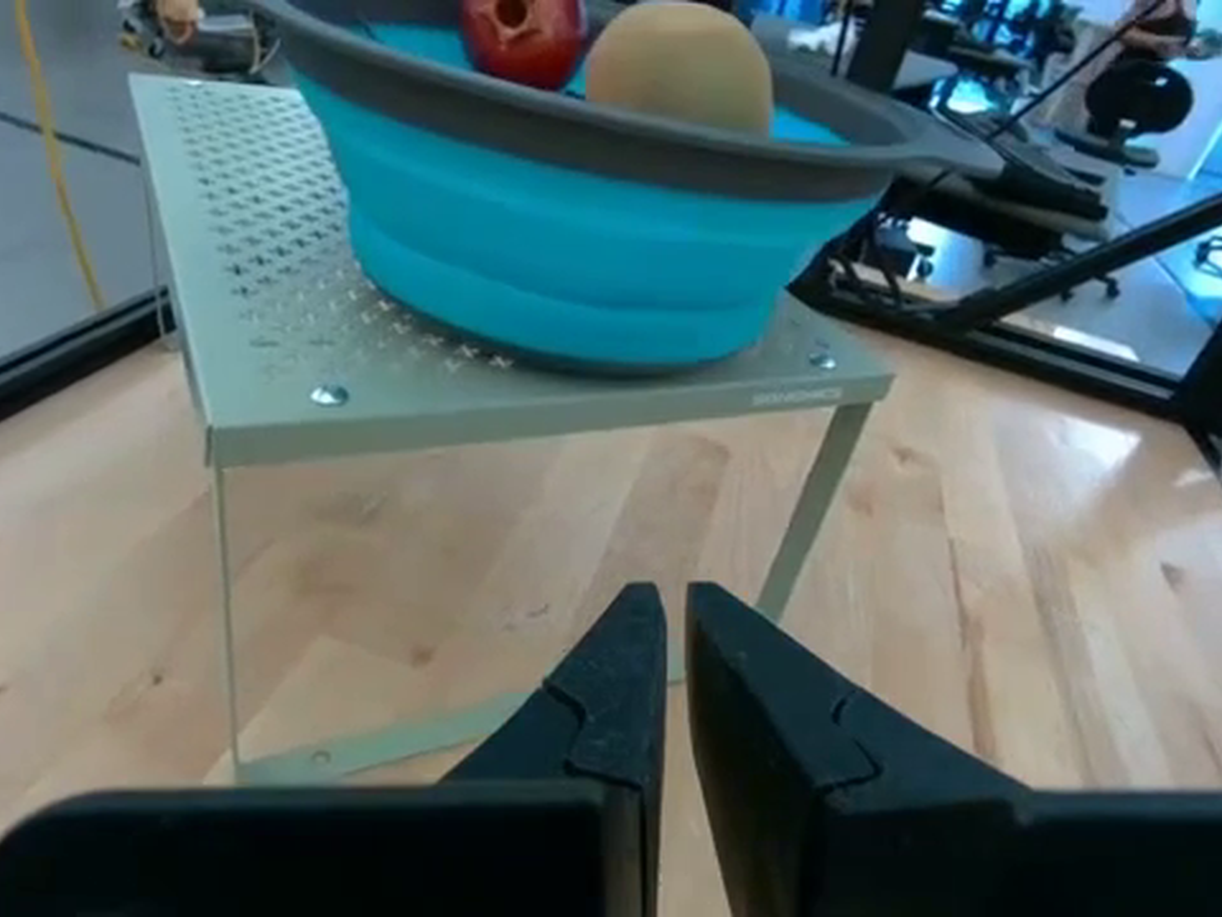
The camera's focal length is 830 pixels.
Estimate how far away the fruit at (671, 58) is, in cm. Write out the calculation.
True size ≈ 4.8 cm
Opposite edges: (597, 43), (769, 78)
Size in pixels = √((769 − 597)² + (78 − 43)²) = 176 px
Distance from the camera = focal length × true size ÷ size in pixels = 830 × 4.8 ÷ 176 = 22.6 cm
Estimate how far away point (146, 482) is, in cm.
39.2
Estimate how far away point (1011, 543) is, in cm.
50.3
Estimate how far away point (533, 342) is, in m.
0.228
